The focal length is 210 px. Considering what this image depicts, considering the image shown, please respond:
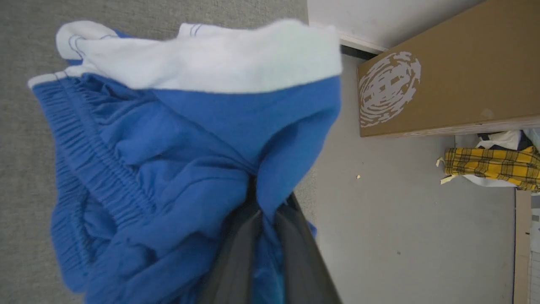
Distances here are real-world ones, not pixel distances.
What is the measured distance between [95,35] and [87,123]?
0.047 m

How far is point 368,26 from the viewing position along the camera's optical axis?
0.565 m

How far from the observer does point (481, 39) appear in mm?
403

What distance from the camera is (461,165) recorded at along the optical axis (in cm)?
91.3

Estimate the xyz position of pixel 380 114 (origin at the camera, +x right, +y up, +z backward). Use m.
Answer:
(0.353, 0.116, -0.649)

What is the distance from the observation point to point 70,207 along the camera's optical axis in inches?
3.93

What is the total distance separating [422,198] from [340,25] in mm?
778

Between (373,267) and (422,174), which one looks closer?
(373,267)

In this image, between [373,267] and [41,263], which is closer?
[41,263]

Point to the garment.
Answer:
[168, 147]

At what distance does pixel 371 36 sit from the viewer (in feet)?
2.002

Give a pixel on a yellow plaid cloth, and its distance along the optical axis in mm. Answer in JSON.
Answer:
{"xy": [485, 167], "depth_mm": 815}

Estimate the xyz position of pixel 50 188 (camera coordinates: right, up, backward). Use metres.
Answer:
(-0.127, -0.022, -0.117)

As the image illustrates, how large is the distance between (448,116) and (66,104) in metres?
0.653

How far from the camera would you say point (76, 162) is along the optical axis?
9.4 centimetres

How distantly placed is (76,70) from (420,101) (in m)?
0.664

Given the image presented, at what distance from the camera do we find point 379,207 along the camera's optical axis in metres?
0.784

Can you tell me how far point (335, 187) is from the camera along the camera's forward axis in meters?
0.718

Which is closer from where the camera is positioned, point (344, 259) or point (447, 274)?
point (344, 259)

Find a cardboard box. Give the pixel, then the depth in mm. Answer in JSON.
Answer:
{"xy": [443, 84], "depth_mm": 480}
